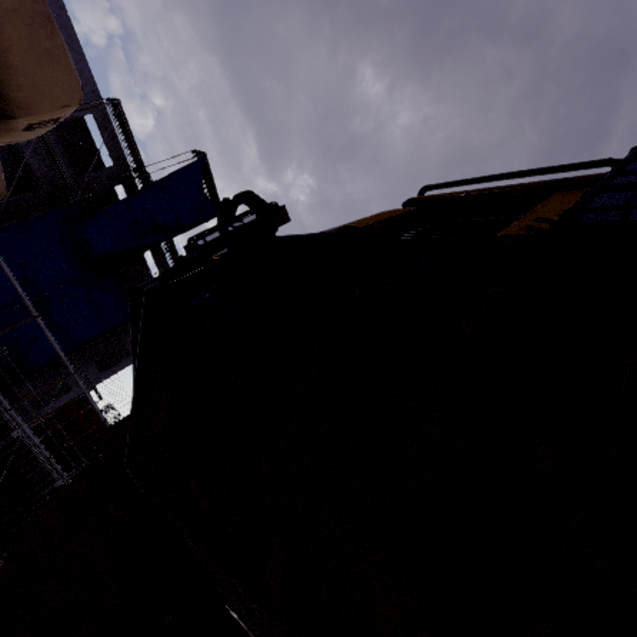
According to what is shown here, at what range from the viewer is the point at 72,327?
27.9 meters

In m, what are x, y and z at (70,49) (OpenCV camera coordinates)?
(-12.56, -13.85, 24.59)

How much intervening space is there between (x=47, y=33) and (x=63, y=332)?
30.2 meters

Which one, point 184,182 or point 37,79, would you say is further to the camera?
point 184,182

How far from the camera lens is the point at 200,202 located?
30.3 m

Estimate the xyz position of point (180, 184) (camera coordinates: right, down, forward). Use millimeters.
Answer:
(-8326, -8266, 28965)

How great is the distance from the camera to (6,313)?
2539 centimetres

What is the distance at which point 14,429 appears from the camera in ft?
75.0

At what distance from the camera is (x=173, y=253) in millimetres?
31538

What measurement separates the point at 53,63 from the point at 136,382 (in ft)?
4.54

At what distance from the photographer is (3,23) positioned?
82 cm

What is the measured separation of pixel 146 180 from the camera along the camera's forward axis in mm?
27799

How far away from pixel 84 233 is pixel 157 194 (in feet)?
15.2

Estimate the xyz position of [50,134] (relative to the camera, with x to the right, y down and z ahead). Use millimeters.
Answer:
(-13891, -9683, 25367)

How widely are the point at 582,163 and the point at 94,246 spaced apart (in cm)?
2828

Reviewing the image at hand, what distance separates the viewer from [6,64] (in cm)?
84

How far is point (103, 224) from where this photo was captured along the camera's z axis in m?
26.6

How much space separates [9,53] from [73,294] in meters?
29.6

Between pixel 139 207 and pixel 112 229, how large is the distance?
1.97 m
